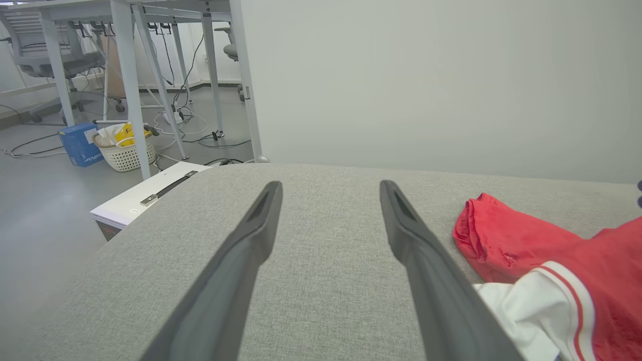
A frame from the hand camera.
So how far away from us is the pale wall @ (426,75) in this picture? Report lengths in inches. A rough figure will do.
About 22 inches
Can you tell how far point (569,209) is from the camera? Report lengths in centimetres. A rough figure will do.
About 33 centimetres
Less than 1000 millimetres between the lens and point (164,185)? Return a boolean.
True
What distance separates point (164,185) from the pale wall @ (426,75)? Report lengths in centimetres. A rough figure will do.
About 82 centimetres
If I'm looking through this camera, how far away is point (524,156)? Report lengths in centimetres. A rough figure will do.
About 61 centimetres
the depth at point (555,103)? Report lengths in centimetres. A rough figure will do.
About 54 centimetres
